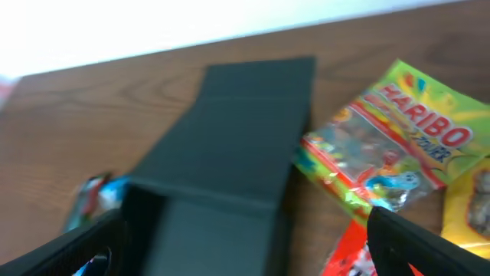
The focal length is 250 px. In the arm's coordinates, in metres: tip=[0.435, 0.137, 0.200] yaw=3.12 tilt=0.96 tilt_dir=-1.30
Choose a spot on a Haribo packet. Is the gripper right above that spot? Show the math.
Haribo packet: pixel (406, 138)
Where the gripper would land: (317, 252)
Error right in the picture ≈ 0.110 m
Error up in the picture ≈ 0.110 m
Picture right, in the arm's axes = (cos(yaw), sin(yaw)) = (cos(3.12), sin(3.12)) = (-1.000, 0.022)
Picture up, in the arm's axes = (-sin(yaw), cos(yaw)) = (-0.022, -1.000)
Move = error right * picture right + error up * picture up = 0.110 * (-1.000, 0.022) + 0.110 * (-0.022, -1.000) = (-0.112, -0.108) m
New position = tip + move = (0.435, 0.137) + (-0.112, -0.108) = (0.323, 0.029) m
Length of the move = sqrt((-0.112)^2 + (-0.108)^2) = 0.156 m
Lined up (within 0.02 m)? 0.156 >= 0.02, so no
